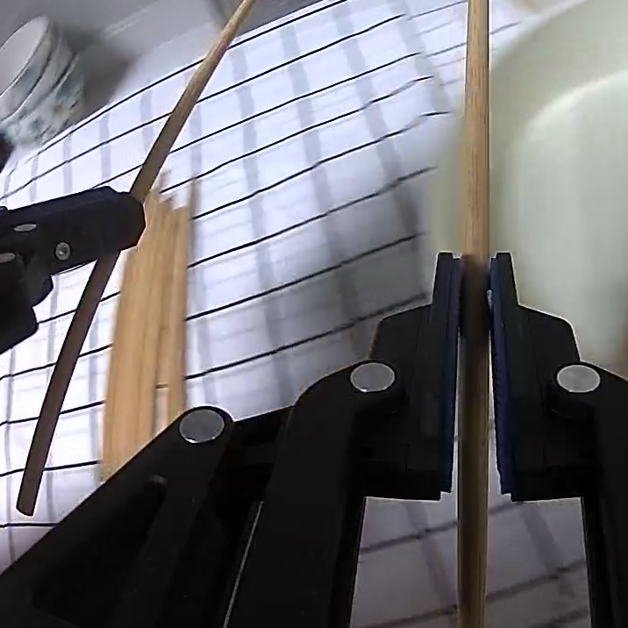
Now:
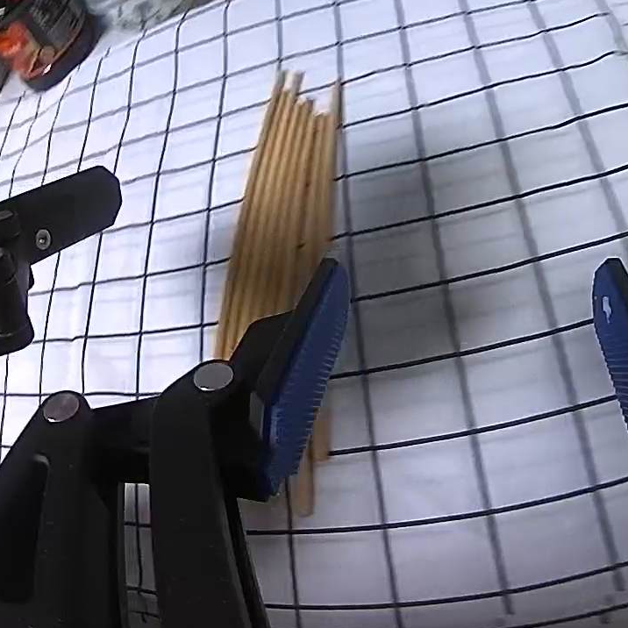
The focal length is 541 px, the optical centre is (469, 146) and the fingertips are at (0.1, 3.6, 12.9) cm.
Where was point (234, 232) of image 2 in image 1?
[114, 322]
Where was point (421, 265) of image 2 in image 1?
[260, 336]
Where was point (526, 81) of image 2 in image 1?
[354, 153]
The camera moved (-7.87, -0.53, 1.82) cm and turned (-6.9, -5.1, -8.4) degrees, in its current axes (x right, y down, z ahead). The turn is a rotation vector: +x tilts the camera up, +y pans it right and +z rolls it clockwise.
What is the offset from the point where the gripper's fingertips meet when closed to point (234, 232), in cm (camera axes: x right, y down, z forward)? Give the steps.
Match in image 1: (114, 322)
Lens distortion: too large to triangulate
Depth ≈ 30.1 cm
Right of the camera ≈ -14.2 cm
Down from the camera ≈ 5.2 cm
From the fingertips = (right, down, depth) - fingertips = (-14.2, 5.2, 30.1) - (0.1, 3.6, 12.9) = (-14.3, 1.6, 17.2) cm
Between the fingers? no
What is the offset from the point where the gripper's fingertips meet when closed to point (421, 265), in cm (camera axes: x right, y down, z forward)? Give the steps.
Match in image 1: (260, 336)
Lens distortion: too large to triangulate
Depth ≈ 27.5 cm
Right of the camera ≈ -2.5 cm
Down from the camera ≈ 6.2 cm
From the fingertips = (right, down, depth) - fingertips = (-2.5, 6.2, 27.5) - (0.1, 3.6, 12.9) = (-2.6, 2.6, 14.6) cm
Between the fingers? no
